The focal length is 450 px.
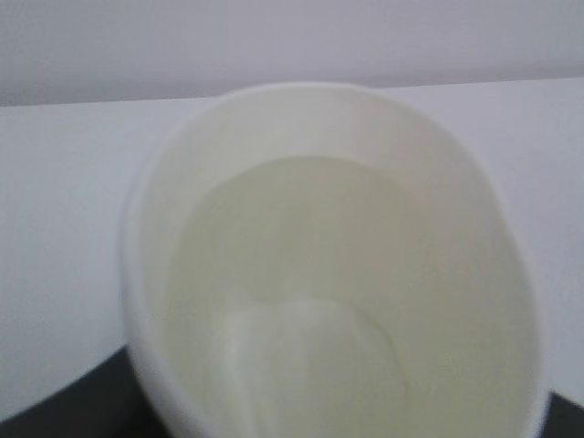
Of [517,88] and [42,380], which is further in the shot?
[517,88]

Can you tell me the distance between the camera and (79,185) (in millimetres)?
230

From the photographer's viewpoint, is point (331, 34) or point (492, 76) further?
point (492, 76)

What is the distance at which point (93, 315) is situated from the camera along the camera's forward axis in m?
0.174

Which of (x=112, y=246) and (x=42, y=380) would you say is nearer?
(x=42, y=380)

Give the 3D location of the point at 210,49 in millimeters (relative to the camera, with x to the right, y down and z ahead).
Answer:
(-57, -108, 315)

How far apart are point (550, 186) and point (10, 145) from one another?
314 millimetres

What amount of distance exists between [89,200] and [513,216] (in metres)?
0.223

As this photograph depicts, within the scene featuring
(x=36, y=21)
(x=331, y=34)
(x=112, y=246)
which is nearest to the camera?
(x=112, y=246)

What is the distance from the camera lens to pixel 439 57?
380 mm

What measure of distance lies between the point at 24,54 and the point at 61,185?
111 millimetres

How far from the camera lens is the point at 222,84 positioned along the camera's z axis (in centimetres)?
33.7

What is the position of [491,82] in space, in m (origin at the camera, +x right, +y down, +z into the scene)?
(0.172, -0.105, 0.391)

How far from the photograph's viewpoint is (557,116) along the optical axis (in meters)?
0.355

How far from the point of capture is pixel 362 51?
35.2 cm

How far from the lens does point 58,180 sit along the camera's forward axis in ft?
0.758

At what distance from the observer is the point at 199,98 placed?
0.316m

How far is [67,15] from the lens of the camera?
0.272 metres

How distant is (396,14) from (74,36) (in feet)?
0.736

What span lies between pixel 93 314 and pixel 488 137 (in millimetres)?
273

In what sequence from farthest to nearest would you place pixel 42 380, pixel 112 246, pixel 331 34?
pixel 331 34
pixel 112 246
pixel 42 380

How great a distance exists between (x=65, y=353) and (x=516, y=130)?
314 millimetres

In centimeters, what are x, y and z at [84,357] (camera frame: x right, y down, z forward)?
(-7.3, 5.4, 16.0)
